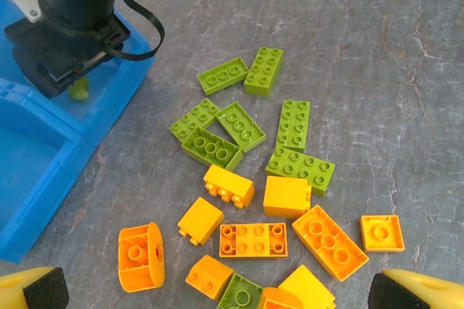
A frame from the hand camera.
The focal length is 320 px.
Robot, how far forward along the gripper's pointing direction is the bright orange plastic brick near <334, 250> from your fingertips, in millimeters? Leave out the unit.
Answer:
153
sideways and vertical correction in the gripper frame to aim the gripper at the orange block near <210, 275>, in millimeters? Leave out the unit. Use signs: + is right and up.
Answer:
[-7, -140]
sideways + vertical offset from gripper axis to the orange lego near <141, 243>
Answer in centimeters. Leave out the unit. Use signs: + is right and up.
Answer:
[-8, -13]
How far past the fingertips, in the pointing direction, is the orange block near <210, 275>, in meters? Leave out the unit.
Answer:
0.14
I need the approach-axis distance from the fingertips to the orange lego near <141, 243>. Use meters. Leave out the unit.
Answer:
0.17
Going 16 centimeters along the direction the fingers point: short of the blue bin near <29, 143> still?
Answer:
yes
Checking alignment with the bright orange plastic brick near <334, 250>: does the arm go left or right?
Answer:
right
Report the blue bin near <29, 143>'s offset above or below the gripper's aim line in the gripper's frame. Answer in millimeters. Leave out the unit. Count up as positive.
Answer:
-92
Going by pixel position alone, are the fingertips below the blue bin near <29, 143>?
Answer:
yes
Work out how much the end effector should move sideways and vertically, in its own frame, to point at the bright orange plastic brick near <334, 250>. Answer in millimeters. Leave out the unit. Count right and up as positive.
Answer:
[104, -118]
